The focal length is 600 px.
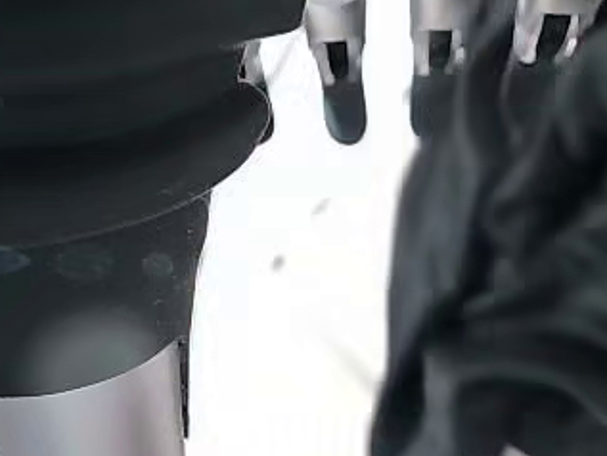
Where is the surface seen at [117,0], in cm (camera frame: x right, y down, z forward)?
(-1.5, -1.9, 5.3)

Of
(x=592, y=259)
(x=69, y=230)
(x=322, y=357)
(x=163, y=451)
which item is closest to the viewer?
(x=69, y=230)

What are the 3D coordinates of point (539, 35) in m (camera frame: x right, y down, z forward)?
(0.058, -0.047, 0.148)

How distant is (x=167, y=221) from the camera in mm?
67

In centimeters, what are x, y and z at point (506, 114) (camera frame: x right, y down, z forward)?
(9.9, -5.5, 29.0)

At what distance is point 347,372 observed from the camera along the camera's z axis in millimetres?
475

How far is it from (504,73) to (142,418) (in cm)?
26.8

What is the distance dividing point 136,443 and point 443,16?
0.113 meters

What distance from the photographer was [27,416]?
0.070 m

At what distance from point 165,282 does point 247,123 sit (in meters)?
0.020

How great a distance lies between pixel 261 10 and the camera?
0.066 meters

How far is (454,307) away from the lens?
292mm

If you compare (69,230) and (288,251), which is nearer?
(69,230)

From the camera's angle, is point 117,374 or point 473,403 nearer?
point 117,374

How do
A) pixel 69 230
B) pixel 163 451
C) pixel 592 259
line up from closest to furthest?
pixel 69 230
pixel 163 451
pixel 592 259

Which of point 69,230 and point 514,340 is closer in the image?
point 69,230

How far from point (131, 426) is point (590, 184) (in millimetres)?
230

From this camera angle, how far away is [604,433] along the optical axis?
241 mm

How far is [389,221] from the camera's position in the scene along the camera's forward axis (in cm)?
48.1

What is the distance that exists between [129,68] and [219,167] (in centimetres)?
1.4

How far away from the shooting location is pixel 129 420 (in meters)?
0.075

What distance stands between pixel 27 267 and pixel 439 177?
275mm

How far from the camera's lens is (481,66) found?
298mm
